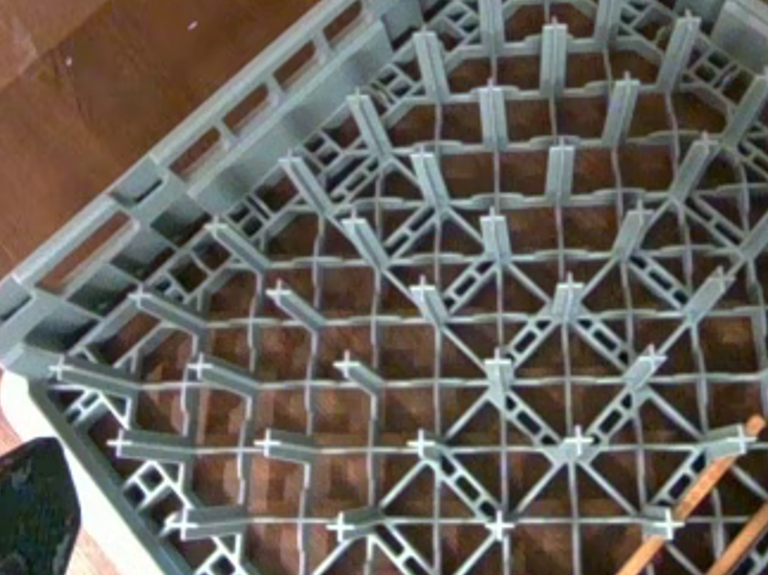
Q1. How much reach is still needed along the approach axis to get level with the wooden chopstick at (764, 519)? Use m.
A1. 0.222 metres

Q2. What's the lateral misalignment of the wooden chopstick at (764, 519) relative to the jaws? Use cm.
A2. 16.5 centimetres to the right

